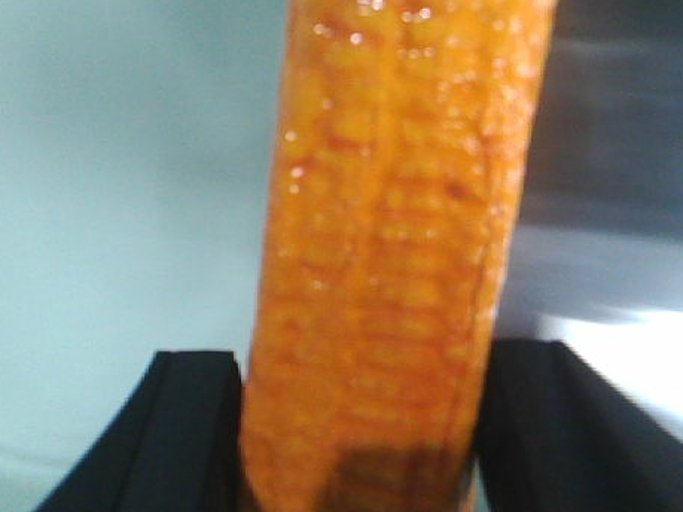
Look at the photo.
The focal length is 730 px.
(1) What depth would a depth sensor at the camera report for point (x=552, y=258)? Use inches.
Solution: 6.5 inches
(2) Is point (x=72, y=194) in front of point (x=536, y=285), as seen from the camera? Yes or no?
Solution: no
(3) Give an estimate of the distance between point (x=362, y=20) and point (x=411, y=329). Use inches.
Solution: 1.5 inches
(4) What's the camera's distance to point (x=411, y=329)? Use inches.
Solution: 3.7 inches
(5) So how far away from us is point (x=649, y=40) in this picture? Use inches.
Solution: 5.4 inches
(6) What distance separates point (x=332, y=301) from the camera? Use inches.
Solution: 3.7 inches
